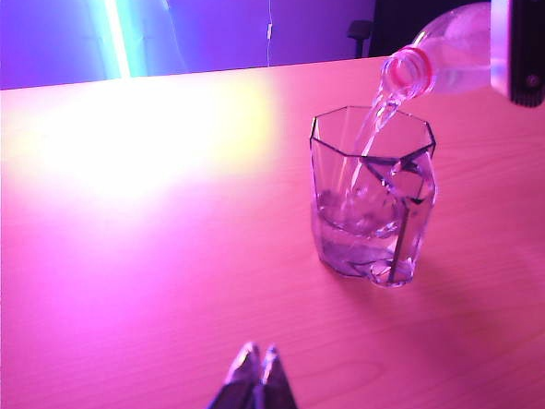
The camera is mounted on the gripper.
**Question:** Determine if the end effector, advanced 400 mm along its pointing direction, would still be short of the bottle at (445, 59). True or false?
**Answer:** False

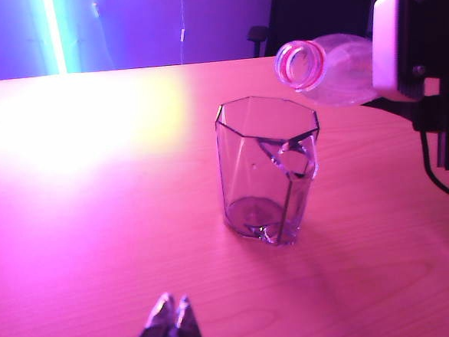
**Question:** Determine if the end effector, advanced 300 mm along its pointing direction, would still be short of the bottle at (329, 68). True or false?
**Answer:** False

